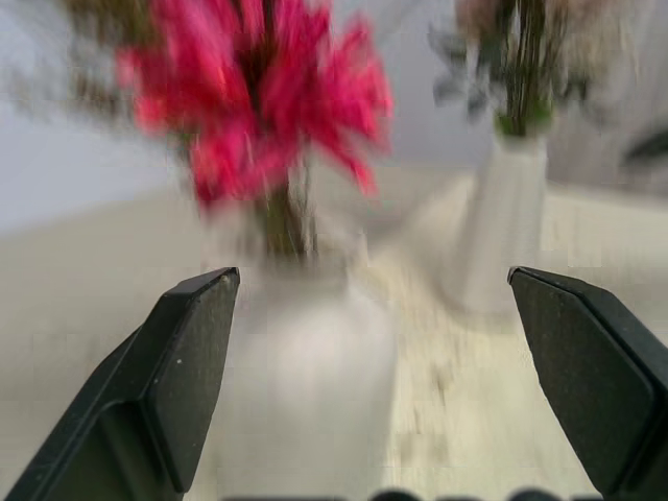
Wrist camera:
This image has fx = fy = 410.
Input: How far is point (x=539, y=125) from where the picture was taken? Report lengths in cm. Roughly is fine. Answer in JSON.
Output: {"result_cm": 29}
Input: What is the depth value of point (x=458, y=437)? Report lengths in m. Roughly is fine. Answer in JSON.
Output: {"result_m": 0.22}
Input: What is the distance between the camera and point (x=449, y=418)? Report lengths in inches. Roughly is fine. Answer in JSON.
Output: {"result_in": 9}
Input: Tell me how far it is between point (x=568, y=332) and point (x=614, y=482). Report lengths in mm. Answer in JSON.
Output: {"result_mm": 25}
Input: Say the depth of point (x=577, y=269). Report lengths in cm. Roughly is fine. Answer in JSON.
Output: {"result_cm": 39}
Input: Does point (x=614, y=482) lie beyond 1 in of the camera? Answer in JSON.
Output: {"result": true}
